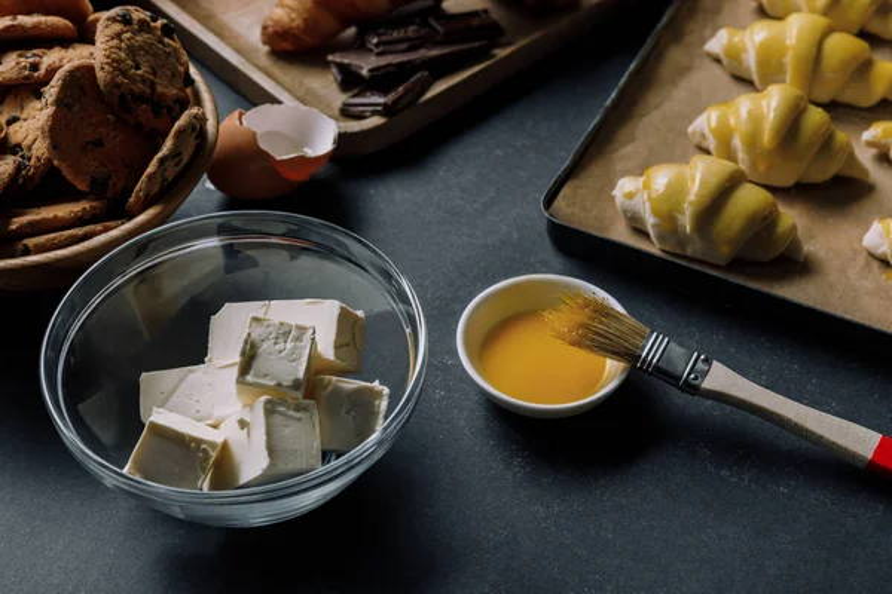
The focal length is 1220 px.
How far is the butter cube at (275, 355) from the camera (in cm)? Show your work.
Opposite edges: (252, 316), (252, 403)
Physical span ≈ 4.0 cm
Span in pixels = 403 - 316 = 87 px
Depth = focal length * physical span / span in pixels = 1220 * 4.0 / 87 = 56.1 cm
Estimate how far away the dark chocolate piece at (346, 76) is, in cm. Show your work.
Opposite edges: (329, 65), (358, 87)
Physical span ≈ 2.4 cm
Span in pixels = sqrt((358 - 329)^2 + (87 - 65)^2) = 36 px
Depth = focal length * physical span / span in pixels = 1220 * 2.4 / 36 = 81.3 cm
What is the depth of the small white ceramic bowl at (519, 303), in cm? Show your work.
Opposite edges: (463, 368), (628, 368)
Physical span ≈ 8.7 cm
Span in pixels = 628 - 463 = 165 px
Depth = focal length * physical span / span in pixels = 1220 * 8.7 / 165 = 64.3 cm
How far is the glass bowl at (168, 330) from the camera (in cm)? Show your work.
Opposite edges: (38, 369), (426, 369)
Physical span ≈ 19.8 cm
Span in pixels = 426 - 38 = 388 px
Depth = focal length * physical span / span in pixels = 1220 * 19.8 / 388 = 62.3 cm
